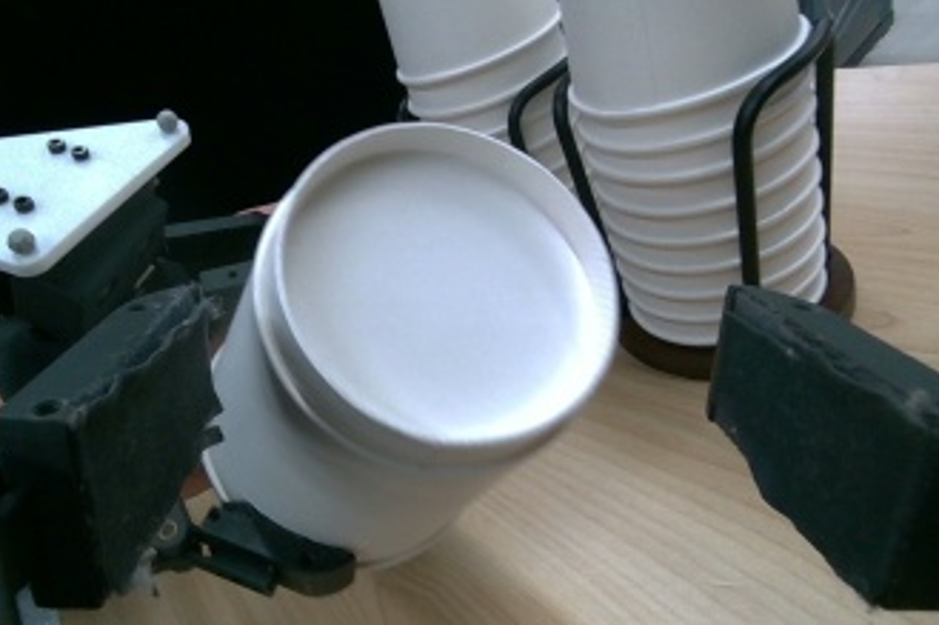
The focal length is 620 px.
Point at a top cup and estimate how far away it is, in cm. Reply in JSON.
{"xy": [680, 18], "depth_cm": 20.0}
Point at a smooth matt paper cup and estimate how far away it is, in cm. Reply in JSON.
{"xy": [412, 361], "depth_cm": 10.4}
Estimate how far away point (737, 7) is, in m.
0.199
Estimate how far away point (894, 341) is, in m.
0.252
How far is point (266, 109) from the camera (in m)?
1.170
